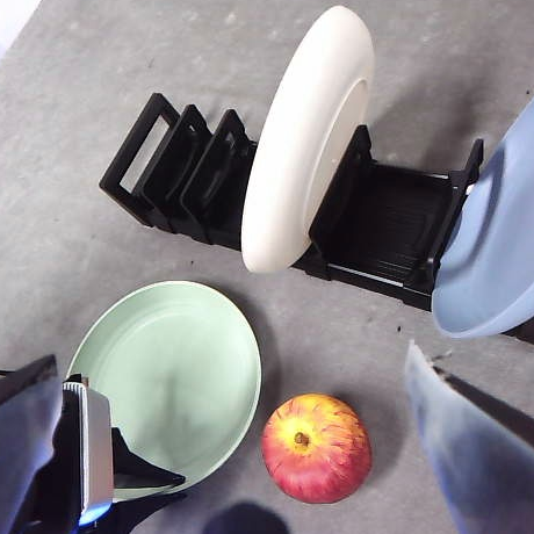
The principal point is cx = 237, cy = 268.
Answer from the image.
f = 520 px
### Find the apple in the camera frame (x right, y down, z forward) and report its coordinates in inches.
(2.0, 4.7, 13.6)

